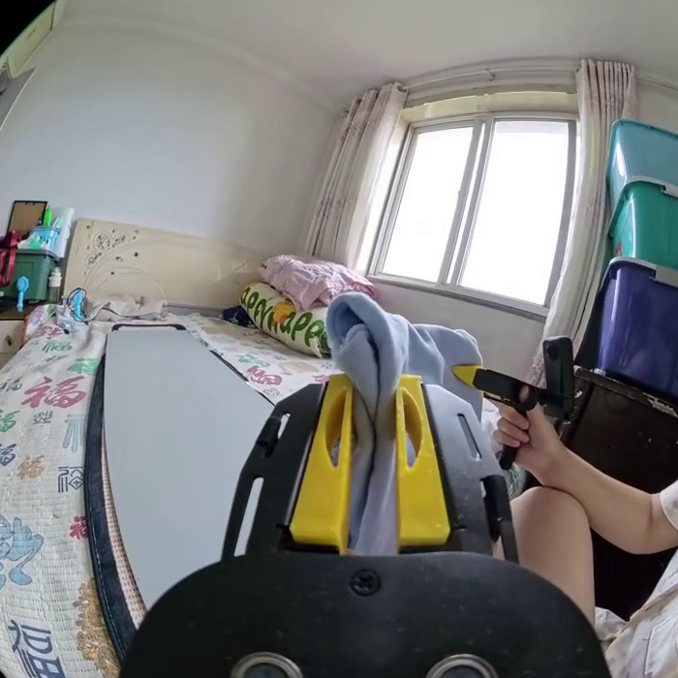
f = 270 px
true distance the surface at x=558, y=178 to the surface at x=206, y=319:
126 inches
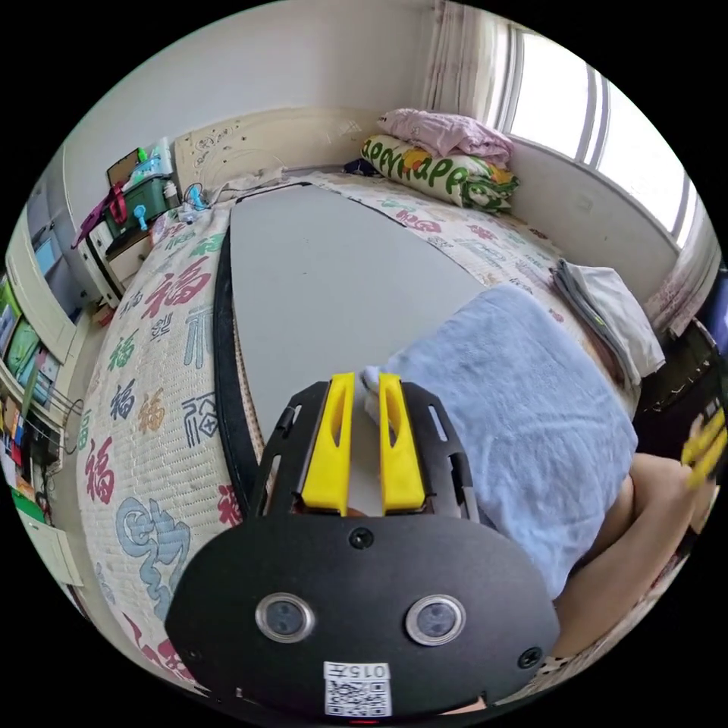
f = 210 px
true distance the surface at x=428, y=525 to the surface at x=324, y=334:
13 inches
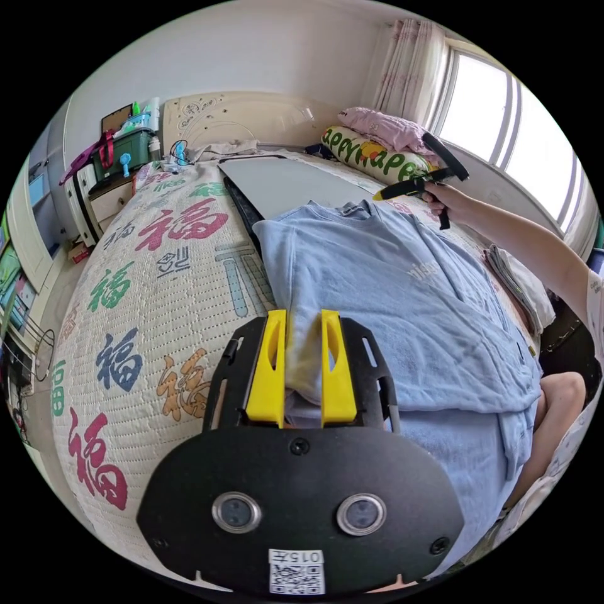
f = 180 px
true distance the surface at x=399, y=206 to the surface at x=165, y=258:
38 inches
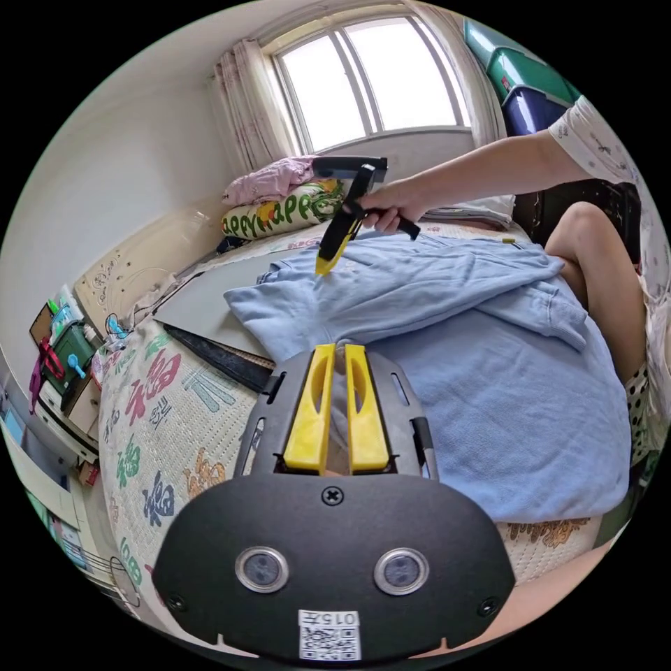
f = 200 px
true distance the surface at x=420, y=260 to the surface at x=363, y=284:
6 inches
